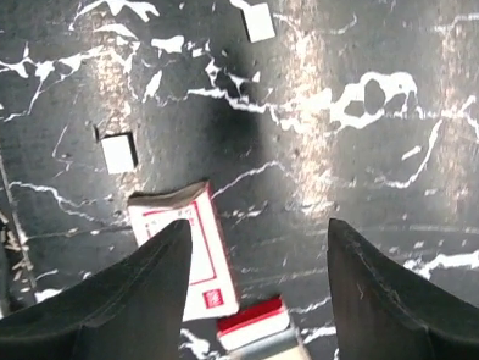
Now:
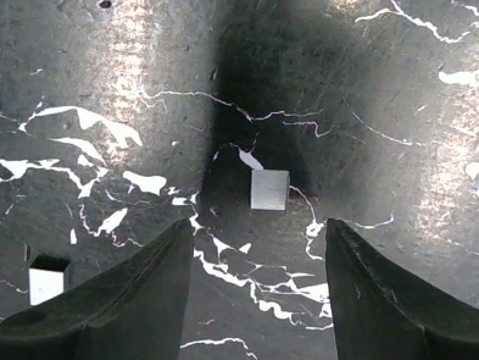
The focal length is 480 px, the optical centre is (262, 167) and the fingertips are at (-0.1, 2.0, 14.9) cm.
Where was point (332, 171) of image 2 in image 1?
out of view
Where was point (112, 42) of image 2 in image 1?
out of view
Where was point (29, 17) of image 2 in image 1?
out of view
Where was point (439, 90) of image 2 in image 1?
out of view
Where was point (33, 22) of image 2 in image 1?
out of view
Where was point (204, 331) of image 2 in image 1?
[246, 163]
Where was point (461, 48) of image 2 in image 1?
out of view
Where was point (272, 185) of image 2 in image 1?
[260, 18]
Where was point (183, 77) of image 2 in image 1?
out of view
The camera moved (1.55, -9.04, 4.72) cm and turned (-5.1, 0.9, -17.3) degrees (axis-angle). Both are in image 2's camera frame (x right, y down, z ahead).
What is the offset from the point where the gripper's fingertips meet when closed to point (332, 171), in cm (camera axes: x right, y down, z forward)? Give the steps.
Same point in image 1: out of view, so can't triangulate
Depth by eye: about 16.2 cm
Right of the camera = (x - centre x) * depth / focal length = (332 - 262) * 16.2 / 480 = 2.4 cm
Down from the camera = (y - centre y) * depth / focal length = (171 - 167) * 16.2 / 480 = 0.1 cm
From the fingertips = (right, down, depth) - fingertips = (2.4, 0.1, 16.2) - (-0.1, 2.0, 14.9) = (2.5, -1.9, 1.3) cm
If I closed now, would that point be between the fingertips? no
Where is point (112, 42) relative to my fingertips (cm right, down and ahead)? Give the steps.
Same point in image 1: out of view, so can't triangulate
Depth by eye: about 14.5 cm
Right of the camera = (x - centre x) * depth / focal length = (112 - 262) * 14.5 / 480 = -4.5 cm
Down from the camera = (y - centre y) * depth / focal length = (42 - 167) * 14.5 / 480 = -3.8 cm
From the fingertips = (right, down, depth) - fingertips = (-4.5, -3.8, 14.5) - (-0.1, 2.0, 14.9) = (-4.4, -5.8, -0.4) cm
If I closed now, would that point be between the fingertips? no
